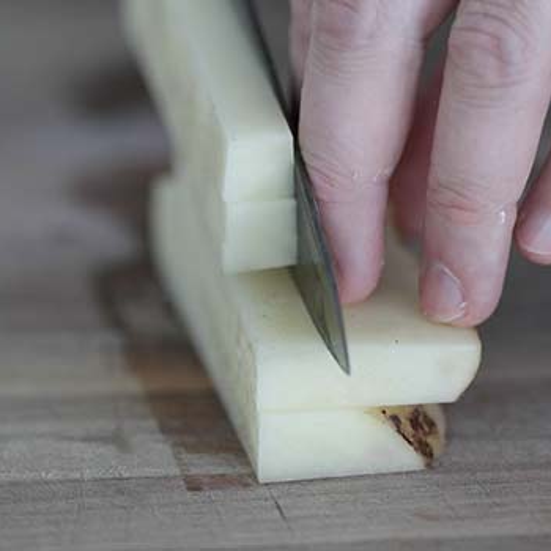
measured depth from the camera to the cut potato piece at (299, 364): 43 centimeters
